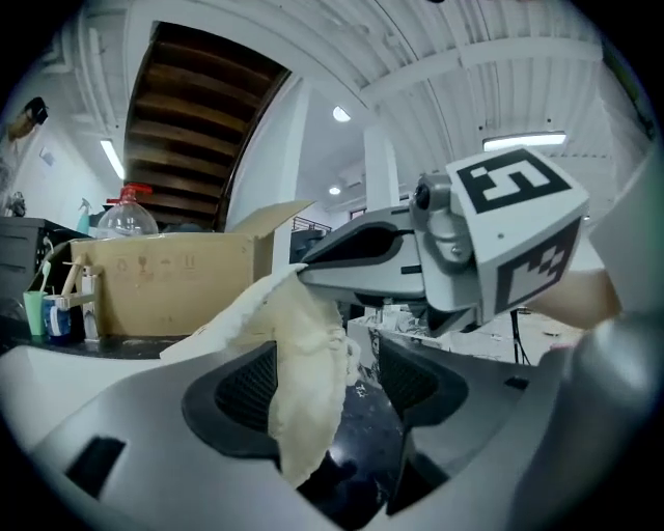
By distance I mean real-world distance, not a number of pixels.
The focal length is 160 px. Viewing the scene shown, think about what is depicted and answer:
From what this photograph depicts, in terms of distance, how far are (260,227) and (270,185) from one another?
0.507 m

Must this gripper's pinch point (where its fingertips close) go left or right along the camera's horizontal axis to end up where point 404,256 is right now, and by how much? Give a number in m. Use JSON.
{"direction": "right", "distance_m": 0.050}

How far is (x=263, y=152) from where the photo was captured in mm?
1128

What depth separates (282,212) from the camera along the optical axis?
1.814 ft

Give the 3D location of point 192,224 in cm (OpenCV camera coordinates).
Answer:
(-113.9, -33.7, 102.8)

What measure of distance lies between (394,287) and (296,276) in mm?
85

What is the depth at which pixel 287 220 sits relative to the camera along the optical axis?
470 millimetres

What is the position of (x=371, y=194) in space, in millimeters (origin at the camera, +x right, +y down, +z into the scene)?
(379, -644, 1325)

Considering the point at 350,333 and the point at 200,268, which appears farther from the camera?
the point at 350,333

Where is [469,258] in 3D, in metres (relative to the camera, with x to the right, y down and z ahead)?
(0.103, -0.005, 0.093)

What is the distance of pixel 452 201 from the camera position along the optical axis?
99mm

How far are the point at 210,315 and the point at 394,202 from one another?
1.434 m

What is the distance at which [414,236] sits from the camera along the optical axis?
4.74 inches

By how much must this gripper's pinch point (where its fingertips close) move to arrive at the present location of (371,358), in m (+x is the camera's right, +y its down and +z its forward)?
(0.187, 0.383, 0.545)

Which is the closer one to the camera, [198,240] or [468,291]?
[468,291]

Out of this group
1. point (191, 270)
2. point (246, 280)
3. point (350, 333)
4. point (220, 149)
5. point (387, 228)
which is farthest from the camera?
point (220, 149)

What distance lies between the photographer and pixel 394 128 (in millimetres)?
1483

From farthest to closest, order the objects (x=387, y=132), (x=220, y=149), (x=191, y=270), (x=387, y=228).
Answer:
(x=387, y=132)
(x=220, y=149)
(x=191, y=270)
(x=387, y=228)

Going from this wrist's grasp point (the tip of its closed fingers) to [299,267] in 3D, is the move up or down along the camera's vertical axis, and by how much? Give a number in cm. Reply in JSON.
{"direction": "up", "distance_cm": 5.2}

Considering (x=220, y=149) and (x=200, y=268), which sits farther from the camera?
(x=220, y=149)

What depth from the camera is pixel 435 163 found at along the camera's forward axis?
1982 millimetres

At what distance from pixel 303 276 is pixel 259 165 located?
1.411 meters

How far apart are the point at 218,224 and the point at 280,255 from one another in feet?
5.871

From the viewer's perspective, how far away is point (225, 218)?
6.606 ft

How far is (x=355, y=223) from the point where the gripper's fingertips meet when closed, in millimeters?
102

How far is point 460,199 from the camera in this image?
92mm

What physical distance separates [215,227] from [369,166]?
6.936ft
